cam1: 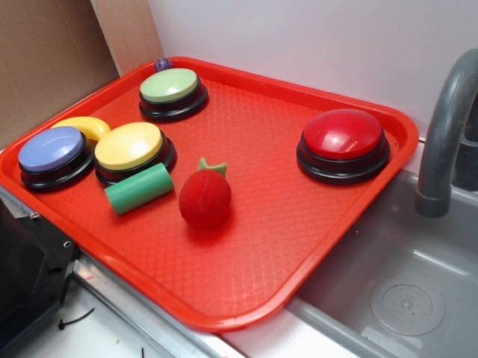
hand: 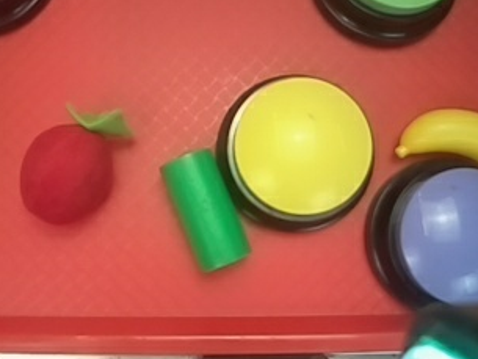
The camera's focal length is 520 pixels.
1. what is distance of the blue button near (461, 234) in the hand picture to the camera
0.252 m
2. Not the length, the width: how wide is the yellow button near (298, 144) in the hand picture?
0.073 m
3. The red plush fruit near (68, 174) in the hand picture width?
0.047 m
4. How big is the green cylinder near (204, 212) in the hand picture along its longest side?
0.061 m
